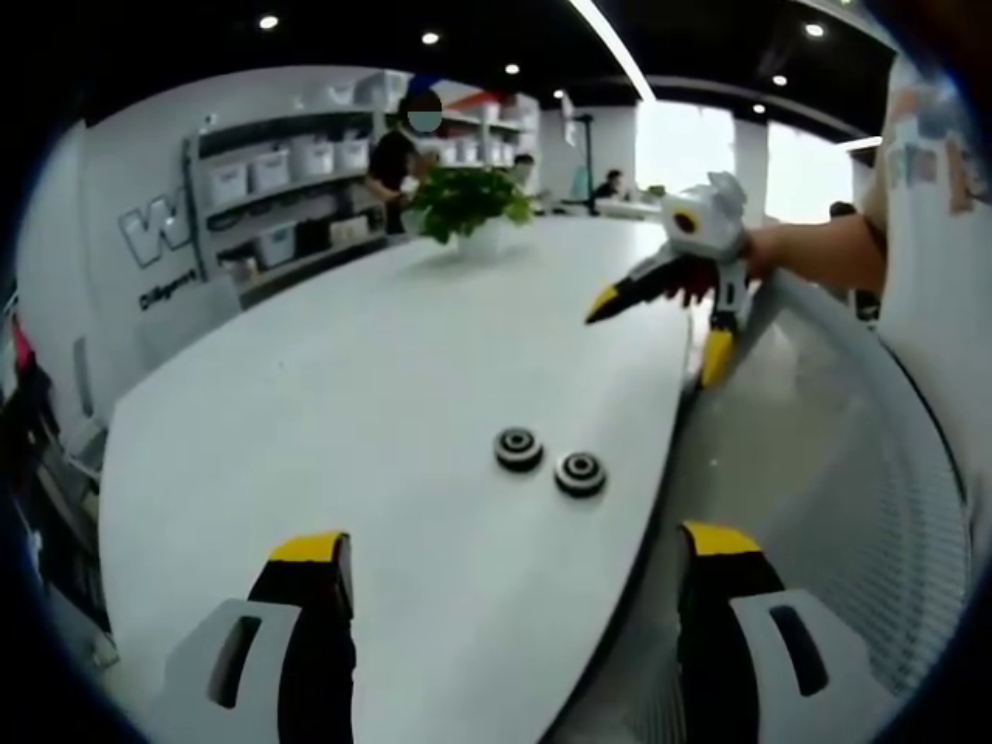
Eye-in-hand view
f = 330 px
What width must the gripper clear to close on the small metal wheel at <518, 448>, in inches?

1.7 in.

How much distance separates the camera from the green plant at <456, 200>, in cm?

77.1 cm.

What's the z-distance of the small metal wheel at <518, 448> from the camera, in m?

0.285 m.

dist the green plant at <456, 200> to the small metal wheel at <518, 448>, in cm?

73.8 cm.

